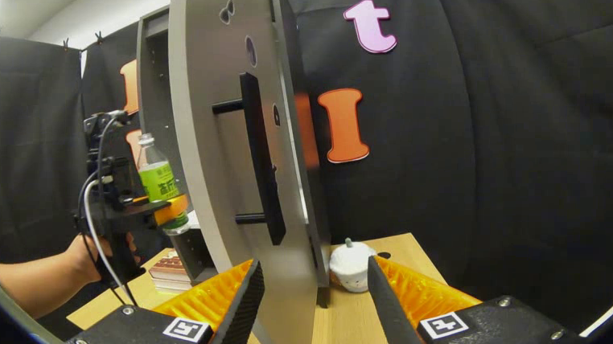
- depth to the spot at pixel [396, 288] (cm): 10.5
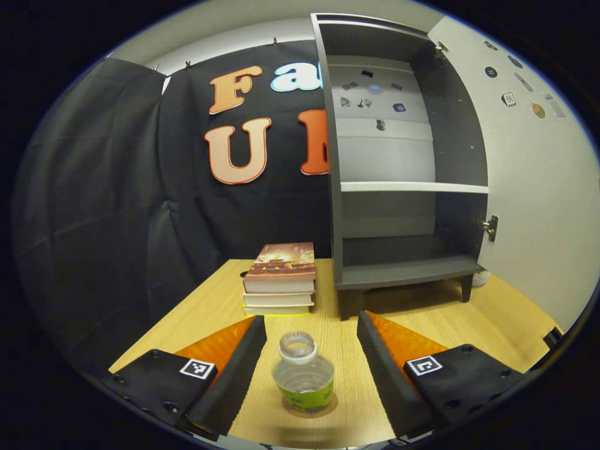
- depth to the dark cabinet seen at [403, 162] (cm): 58.5
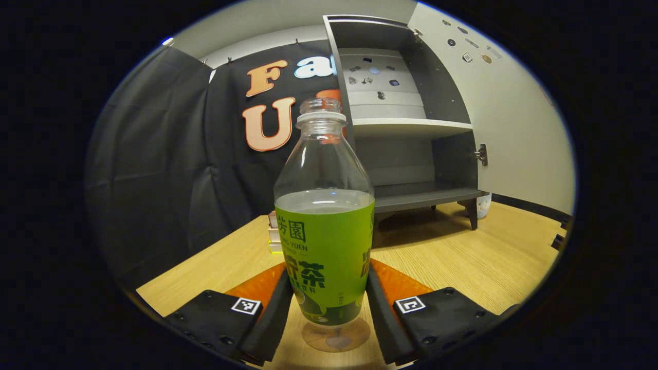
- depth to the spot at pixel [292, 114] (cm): 76.3
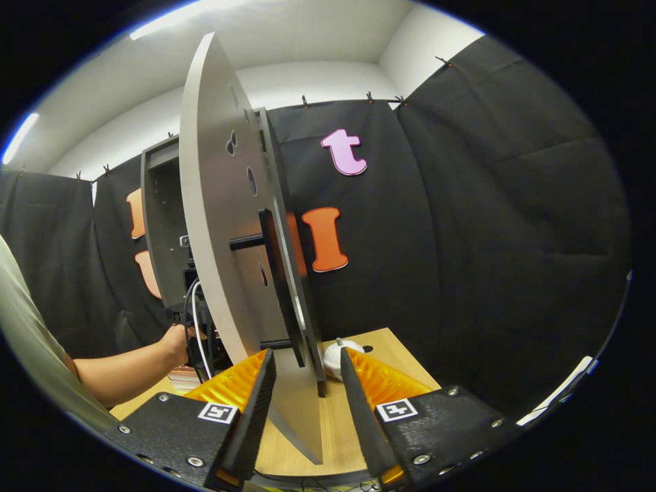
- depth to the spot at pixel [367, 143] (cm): 100.8
